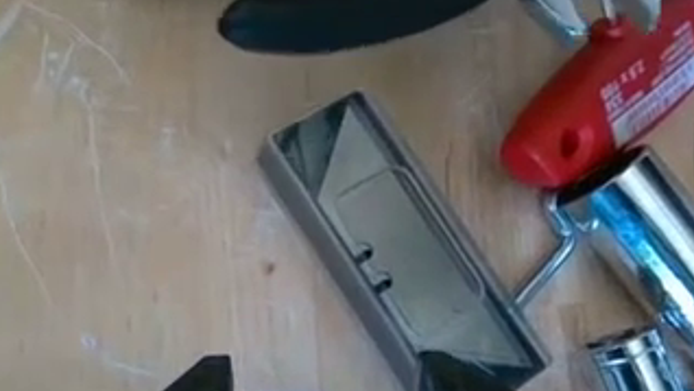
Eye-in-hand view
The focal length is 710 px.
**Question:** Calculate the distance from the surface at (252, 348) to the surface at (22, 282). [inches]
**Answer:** The surface at (22, 282) lies at a distance from the surface at (252, 348) of about 1.7 inches.

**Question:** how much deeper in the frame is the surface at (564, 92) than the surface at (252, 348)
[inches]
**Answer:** The front-to-back separation from the surface at (252, 348) back to the surface at (564, 92) is 1.2 inches.

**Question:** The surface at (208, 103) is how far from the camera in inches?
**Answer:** The surface at (208, 103) lies at roughly 5.5 inches from the camera.

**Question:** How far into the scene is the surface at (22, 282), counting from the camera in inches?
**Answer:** Judging by eye, the surface at (22, 282) is 4.5 inches from the camera.

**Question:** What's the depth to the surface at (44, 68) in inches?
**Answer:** The surface at (44, 68) appears at a camera distance of 5.1 inches.

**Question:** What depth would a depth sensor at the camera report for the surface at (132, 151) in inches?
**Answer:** From the viewpoint of this photo, the surface at (132, 151) is 5.2 inches away.

